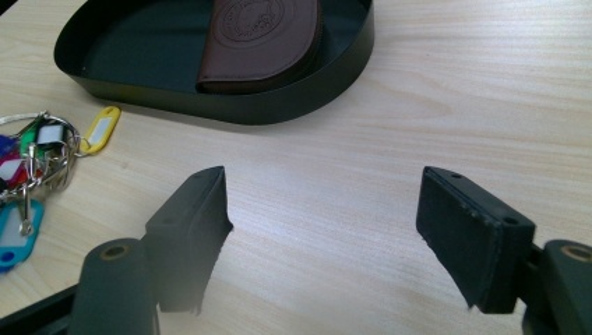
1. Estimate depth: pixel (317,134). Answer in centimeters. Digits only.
19.2
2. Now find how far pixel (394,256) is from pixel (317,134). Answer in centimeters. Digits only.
8.5
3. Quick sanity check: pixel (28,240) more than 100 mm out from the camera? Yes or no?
yes
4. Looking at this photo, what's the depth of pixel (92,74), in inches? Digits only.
11.6
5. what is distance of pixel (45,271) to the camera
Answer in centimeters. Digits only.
19.2
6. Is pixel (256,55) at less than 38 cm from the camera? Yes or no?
yes
